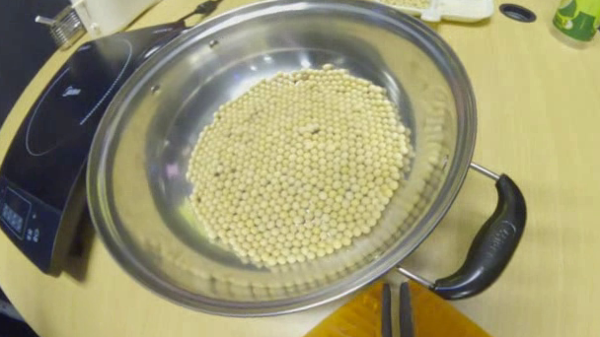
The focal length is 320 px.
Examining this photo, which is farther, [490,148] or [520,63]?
[520,63]

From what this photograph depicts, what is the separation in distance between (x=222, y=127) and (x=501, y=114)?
0.817 ft

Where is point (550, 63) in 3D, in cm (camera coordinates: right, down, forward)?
(27.2, -14.0, 25.8)

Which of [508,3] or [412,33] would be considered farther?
[508,3]

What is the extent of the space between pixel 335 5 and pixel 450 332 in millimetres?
270

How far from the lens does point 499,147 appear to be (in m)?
0.22

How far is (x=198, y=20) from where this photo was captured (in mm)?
453

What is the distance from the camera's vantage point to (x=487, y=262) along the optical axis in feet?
0.42

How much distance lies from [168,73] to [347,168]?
0.19 m

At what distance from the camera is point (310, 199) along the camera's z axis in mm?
223

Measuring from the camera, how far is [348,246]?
0.643 ft

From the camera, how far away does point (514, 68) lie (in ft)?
0.87

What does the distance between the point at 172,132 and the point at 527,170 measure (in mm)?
305

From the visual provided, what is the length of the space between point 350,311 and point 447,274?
0.10 meters

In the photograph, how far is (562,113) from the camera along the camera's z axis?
0.725 feet

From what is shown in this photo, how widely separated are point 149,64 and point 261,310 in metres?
0.24

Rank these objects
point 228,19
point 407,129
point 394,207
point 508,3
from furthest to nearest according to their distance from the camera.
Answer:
point 508,3, point 228,19, point 407,129, point 394,207

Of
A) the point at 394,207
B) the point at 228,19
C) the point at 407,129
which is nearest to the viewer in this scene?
the point at 394,207

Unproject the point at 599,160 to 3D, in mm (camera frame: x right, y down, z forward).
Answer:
(258, -8, 186)

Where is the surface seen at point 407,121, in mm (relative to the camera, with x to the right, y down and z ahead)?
(79, -40, 224)

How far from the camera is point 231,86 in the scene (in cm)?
28.7

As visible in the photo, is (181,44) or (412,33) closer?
(412,33)

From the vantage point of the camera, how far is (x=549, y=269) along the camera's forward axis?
160mm
